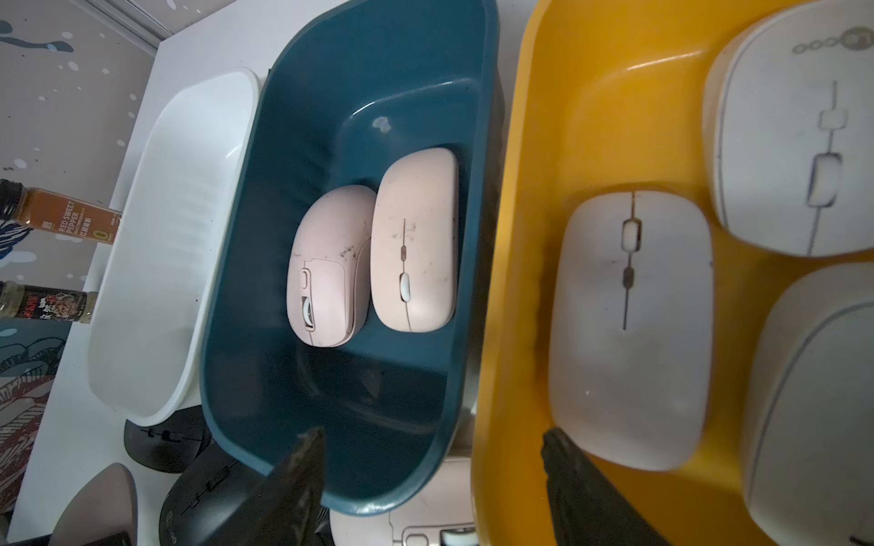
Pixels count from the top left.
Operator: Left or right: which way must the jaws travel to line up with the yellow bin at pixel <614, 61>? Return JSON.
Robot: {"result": "right"}
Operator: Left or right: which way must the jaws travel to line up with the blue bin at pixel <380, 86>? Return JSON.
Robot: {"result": "left"}
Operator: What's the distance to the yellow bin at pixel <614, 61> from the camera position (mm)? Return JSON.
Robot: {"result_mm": 159}
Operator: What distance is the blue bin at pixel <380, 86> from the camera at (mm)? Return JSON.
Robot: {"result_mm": 229}
